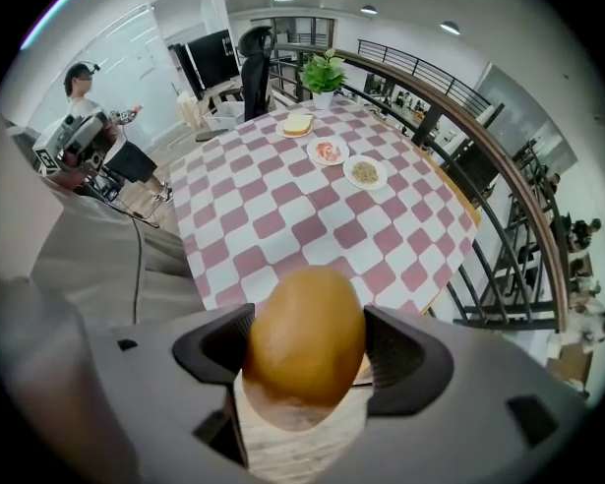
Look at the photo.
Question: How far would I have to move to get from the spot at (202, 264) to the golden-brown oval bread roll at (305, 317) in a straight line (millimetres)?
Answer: about 426 millimeters

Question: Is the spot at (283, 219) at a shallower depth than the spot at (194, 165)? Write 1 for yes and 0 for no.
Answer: 1

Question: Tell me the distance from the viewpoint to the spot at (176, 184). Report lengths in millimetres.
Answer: about 463 millimeters

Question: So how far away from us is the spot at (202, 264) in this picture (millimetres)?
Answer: about 373 millimeters

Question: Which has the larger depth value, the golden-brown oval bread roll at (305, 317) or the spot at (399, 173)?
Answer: the spot at (399, 173)

